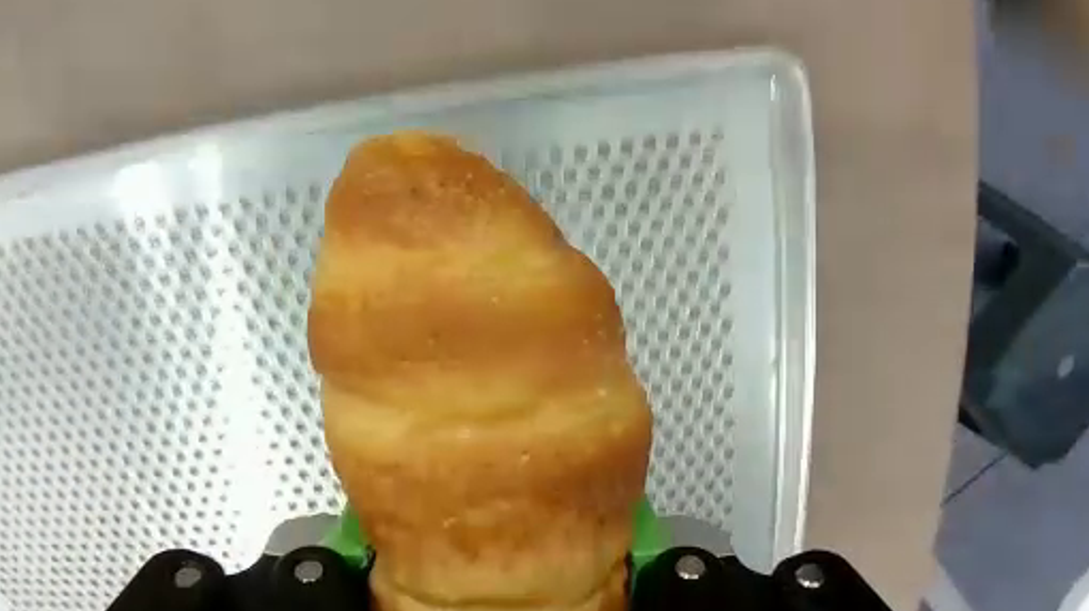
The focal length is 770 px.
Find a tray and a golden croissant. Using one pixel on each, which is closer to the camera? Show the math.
Tray: pixel (90, 364), depth ≈ 26.7 cm
Golden croissant: pixel (477, 389), depth ≈ 9.5 cm
Compare the depths: 9.5 < 26.7
Closer: golden croissant
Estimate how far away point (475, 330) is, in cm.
9.6
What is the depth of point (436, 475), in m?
0.09
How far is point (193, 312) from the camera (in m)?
0.26
